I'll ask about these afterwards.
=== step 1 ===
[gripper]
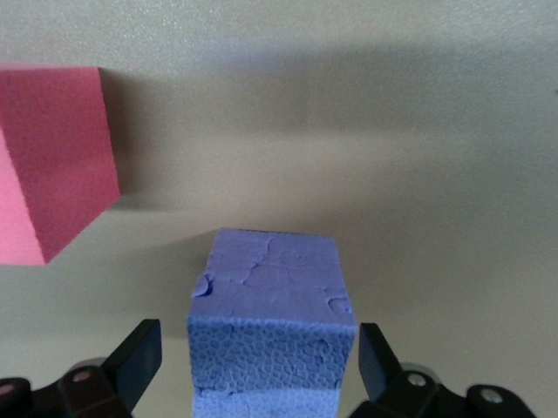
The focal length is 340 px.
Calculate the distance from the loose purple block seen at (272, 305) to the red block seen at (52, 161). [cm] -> 9
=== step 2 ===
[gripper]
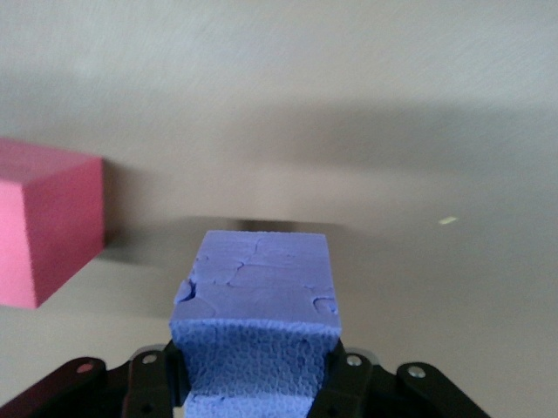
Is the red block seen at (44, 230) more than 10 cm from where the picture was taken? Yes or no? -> yes
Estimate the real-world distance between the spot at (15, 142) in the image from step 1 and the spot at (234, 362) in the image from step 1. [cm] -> 10
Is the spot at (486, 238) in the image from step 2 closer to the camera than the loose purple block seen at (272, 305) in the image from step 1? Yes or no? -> no
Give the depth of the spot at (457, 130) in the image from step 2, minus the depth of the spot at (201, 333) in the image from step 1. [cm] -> 5
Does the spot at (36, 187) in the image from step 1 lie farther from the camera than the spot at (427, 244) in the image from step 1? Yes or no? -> no
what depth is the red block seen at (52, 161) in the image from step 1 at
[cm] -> 11
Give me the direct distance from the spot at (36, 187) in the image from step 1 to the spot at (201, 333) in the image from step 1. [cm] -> 7
